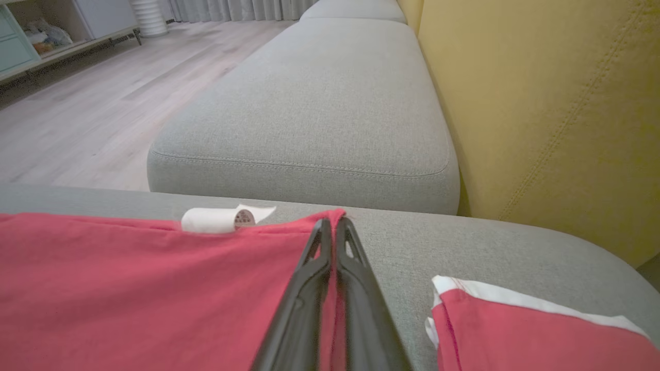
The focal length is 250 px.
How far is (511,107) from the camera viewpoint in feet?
1.126

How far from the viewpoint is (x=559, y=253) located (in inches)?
9.60

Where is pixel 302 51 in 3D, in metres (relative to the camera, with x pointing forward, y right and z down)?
(0.681, -0.076, -0.419)

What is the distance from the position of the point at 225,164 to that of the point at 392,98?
333 millimetres

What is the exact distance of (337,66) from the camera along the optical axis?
59.0 cm

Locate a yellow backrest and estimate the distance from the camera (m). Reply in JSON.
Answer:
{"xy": [541, 103], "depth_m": 0.292}

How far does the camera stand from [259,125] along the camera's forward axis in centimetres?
42.6

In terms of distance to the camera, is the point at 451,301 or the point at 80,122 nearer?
the point at 451,301

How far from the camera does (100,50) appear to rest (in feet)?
7.190

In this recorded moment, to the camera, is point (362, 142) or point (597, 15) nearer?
point (597, 15)

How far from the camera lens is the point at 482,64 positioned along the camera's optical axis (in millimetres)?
432

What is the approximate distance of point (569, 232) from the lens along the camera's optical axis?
335mm

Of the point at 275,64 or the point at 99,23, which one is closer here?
the point at 275,64

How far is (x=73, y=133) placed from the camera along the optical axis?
1.147 m

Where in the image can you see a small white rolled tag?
[216, 219]

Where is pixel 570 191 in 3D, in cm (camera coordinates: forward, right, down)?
(30.8, 30.0, -1.8)

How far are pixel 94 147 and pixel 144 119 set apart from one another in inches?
10.28

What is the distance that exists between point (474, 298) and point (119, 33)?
3046 mm

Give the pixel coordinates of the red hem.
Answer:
(129, 288)

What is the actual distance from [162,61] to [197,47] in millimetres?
372
